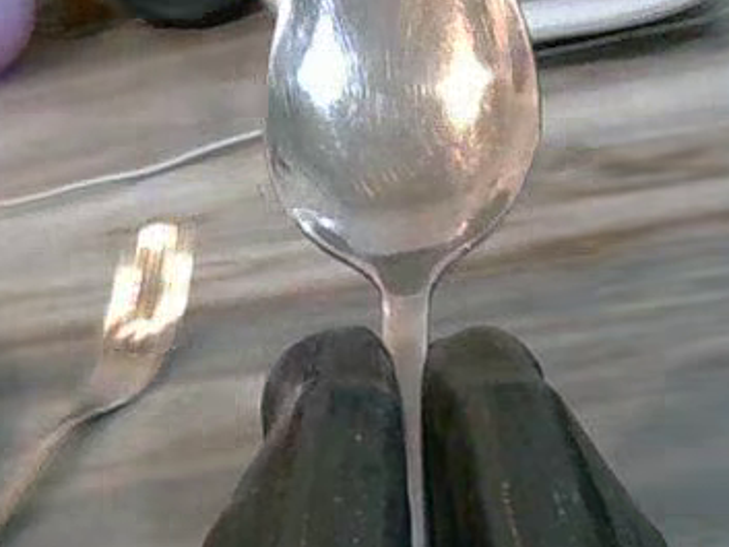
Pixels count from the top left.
Depth ordering question: the spoon @ <401, 83> in front of the spot at <104, 180> relative to the camera?
Options: No | Yes
Yes
distance the spot at <104, 180> and the spoon @ <401, 83>
Options: 39.3 inches | 5.4 inches | 20.2 inches | 10.4 inches
10.4 inches
I'd like to know the distance between the spot at <174, 36> and the spot at <416, 397>.
Options: 59.3 inches | 33.7 inches | 19.2 inches | 10.9 inches
19.2 inches
Distance of the spot at <246, 11> from camera < 14 inches?
Options: Yes | No
No
Let me know the depth of the spot at <242, 275>.
Options: 15.7 inches | 10.3 inches | 6.7 inches
10.3 inches
Give me the depth of the spot at <416, 397>.
Options: 10.1 inches | 6.4 inches | 4.0 inches
4.0 inches
